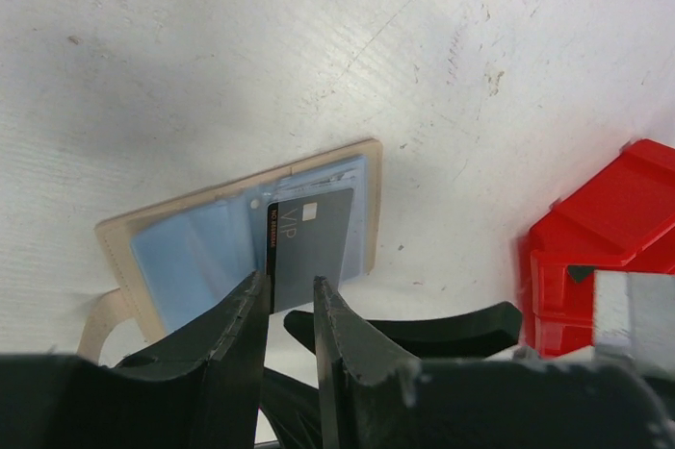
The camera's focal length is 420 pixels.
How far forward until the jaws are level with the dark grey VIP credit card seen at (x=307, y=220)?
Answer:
Depth-wise, along the approach, the dark grey VIP credit card seen at (x=307, y=220) lies in front of the fingers by 3.1 in.
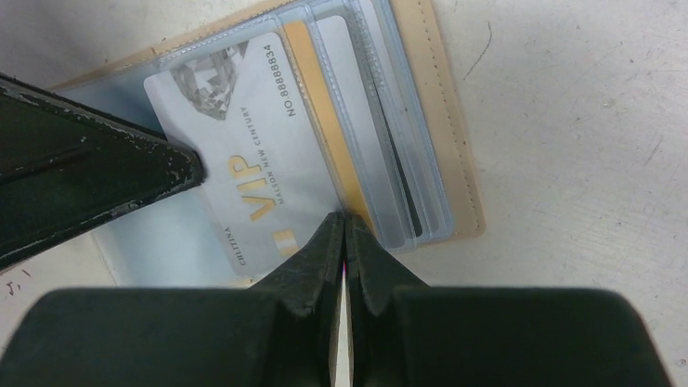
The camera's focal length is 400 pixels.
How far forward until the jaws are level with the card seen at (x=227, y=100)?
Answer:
Depth-wise, along the approach, the card seen at (x=227, y=100) lies in front of the fingers by 1.2 in.
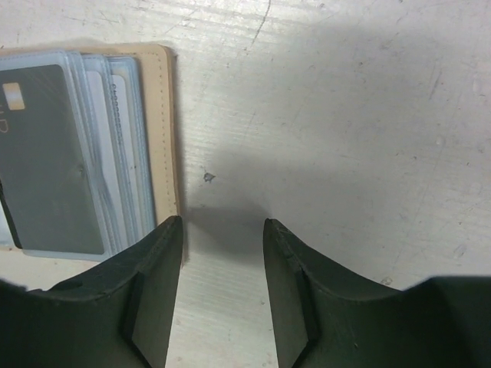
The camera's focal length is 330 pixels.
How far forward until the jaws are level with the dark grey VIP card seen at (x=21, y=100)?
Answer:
Depth-wise, along the approach, the dark grey VIP card seen at (x=21, y=100) lies in front of the fingers by 1.5 in.
